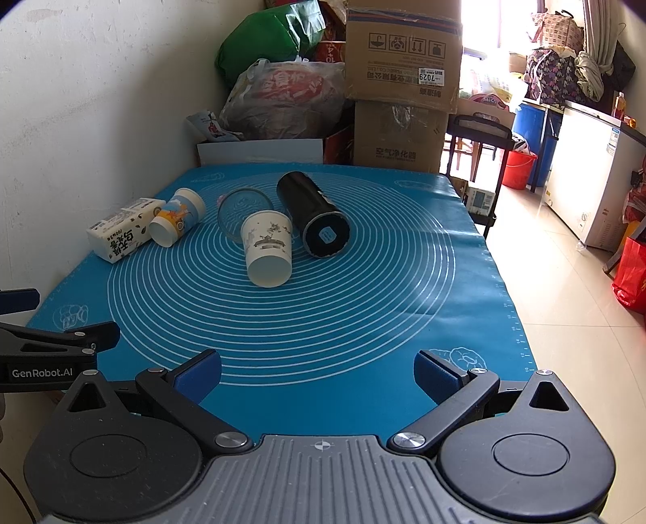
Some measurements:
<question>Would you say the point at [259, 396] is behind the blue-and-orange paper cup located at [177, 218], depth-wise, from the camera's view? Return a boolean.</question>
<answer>false</answer>
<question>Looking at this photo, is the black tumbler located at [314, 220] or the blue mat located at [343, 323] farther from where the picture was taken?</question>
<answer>the black tumbler</answer>
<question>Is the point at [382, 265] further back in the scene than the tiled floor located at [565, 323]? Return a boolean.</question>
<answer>false</answer>
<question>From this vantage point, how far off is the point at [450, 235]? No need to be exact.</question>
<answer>about 18 inches</answer>
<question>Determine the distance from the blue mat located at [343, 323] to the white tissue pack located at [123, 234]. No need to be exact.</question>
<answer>about 14 inches</answer>
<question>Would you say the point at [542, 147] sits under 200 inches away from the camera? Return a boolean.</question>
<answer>true</answer>
